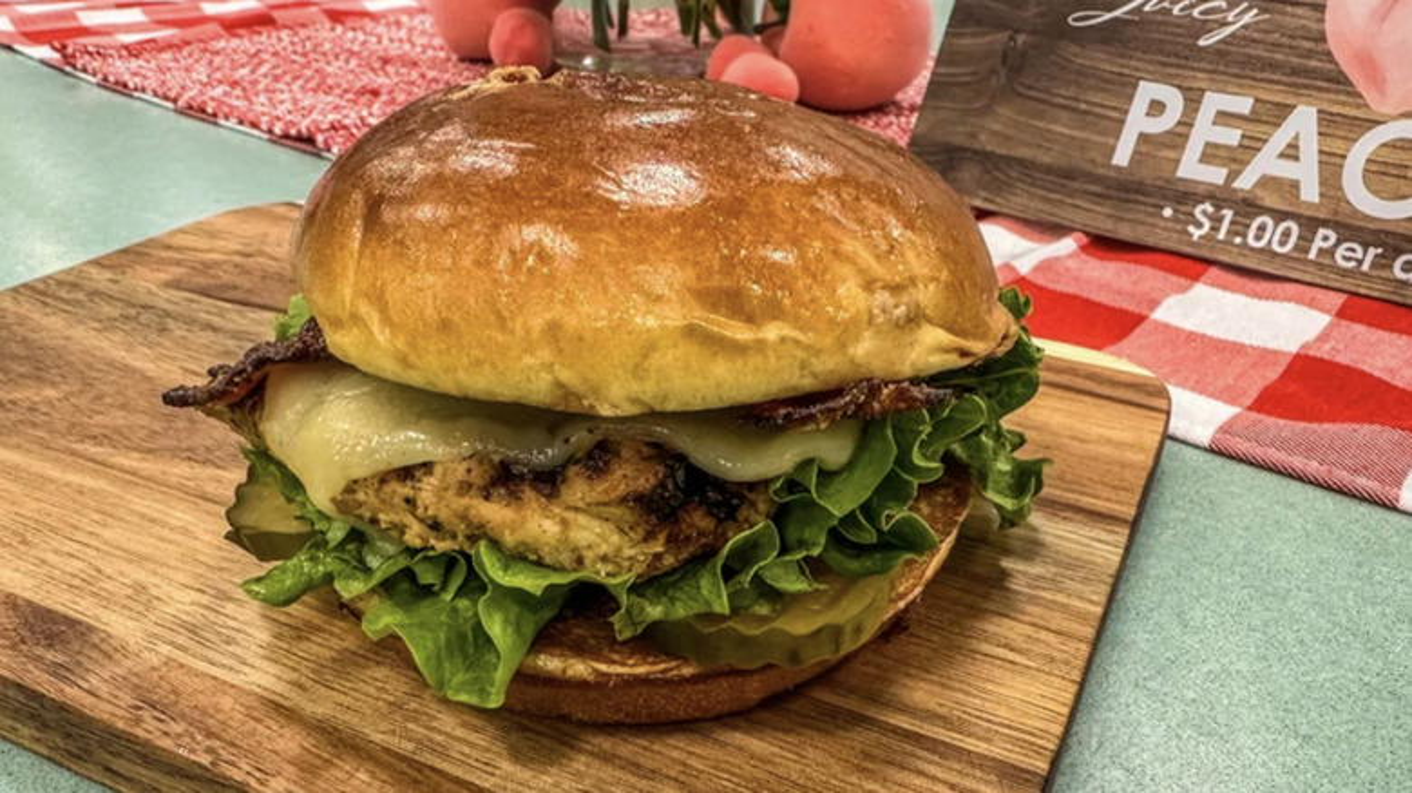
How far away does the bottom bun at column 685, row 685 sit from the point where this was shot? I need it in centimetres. 29.9 centimetres
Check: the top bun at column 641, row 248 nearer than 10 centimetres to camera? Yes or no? no
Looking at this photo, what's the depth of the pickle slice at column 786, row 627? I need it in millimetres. 297 millimetres
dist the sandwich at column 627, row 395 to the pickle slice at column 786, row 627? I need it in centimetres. 4.6 centimetres
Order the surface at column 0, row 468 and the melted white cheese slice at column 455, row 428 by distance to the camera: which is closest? the melted white cheese slice at column 455, row 428
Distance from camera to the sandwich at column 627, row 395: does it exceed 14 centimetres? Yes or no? yes
